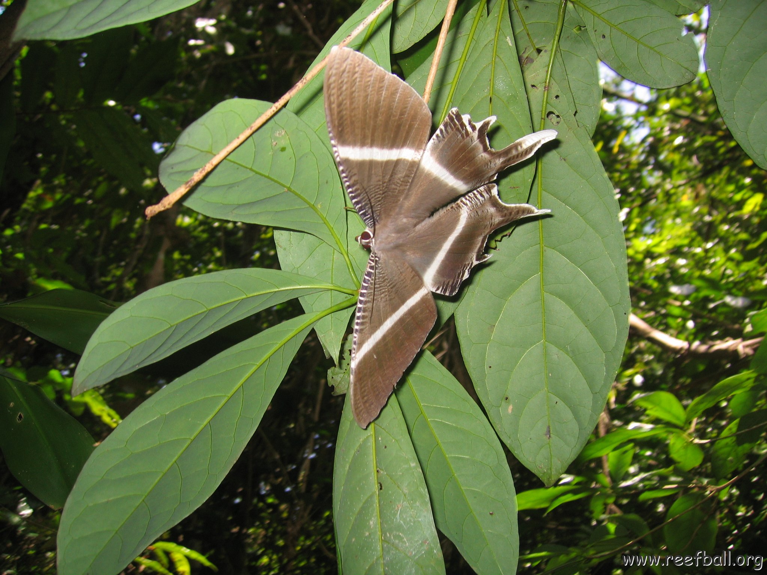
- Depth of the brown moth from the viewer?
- approx. 22.5 centimeters
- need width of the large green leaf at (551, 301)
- approx. 5.8 centimeters
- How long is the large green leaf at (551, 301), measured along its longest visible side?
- approx. 15.2 centimeters
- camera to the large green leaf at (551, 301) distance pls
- approx. 23.7 centimeters
